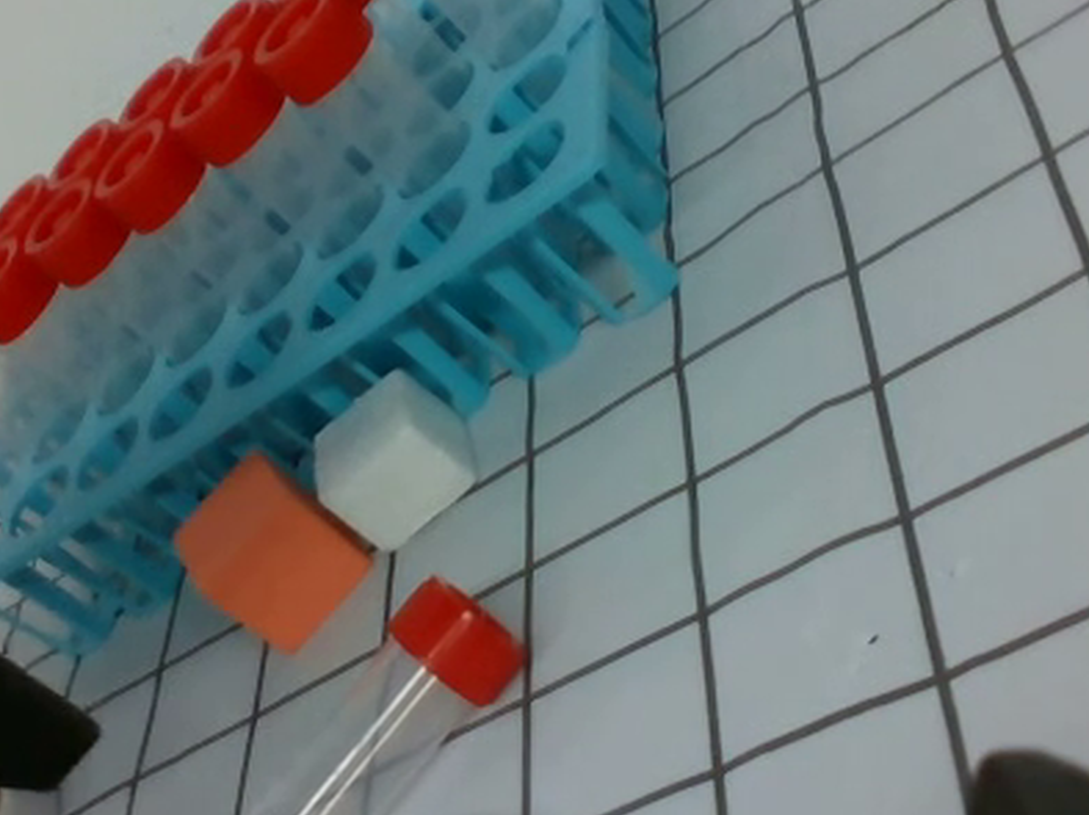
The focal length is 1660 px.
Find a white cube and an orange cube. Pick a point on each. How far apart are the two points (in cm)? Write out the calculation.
White cube: at (396, 459), depth ≈ 43.9 cm
Orange cube: at (266, 553), depth ≈ 44.8 cm
Difference in the image plane ≈ 4.3 cm
Depth difference = 44.8 − 43.9 = 0.9 cm
Straight-line distance = √(difference in the image plane² + depth difference²) = √(4.3² + 0.9²) = 4.4 cm
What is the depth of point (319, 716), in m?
0.432
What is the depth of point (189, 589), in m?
0.523
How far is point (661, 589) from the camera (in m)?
0.371
